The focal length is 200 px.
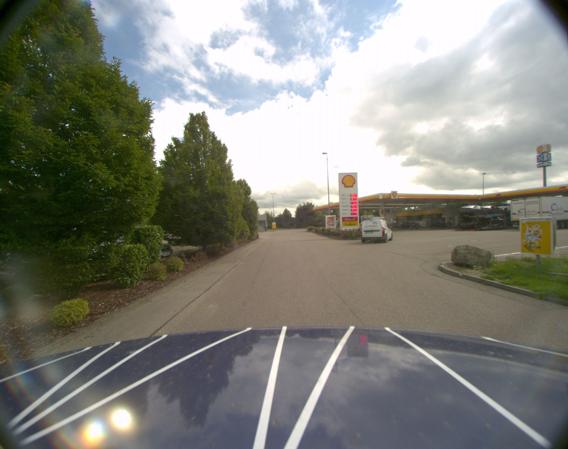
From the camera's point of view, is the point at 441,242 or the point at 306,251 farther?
the point at 441,242

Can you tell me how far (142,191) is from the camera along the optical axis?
3474 mm

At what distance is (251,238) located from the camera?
62.4 ft

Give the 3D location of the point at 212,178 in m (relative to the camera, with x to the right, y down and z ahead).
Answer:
(-3.22, -2.14, 8.81)

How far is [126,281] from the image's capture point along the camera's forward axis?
4.34 meters

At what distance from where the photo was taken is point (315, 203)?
7199 centimetres

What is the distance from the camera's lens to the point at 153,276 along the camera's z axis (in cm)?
513

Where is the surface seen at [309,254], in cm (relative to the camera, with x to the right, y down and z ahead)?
(136, 153, 1116)

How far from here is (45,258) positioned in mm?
2808

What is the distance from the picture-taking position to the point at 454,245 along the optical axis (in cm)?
1273

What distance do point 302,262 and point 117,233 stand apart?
21.3 ft

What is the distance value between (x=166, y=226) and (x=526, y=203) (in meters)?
38.3

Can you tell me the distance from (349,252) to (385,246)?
3879 millimetres

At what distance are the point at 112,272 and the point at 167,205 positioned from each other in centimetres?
432

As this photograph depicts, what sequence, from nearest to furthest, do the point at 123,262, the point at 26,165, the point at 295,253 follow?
the point at 26,165 < the point at 123,262 < the point at 295,253

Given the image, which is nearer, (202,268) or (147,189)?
(147,189)

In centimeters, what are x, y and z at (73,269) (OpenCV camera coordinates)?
(-341, 68, 322)

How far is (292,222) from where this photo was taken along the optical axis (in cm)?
7149

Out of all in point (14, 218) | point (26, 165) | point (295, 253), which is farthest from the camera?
point (295, 253)

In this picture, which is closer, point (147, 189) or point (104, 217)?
point (104, 217)

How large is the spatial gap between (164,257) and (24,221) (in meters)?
5.36

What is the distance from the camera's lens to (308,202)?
237ft

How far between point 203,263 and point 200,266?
345mm
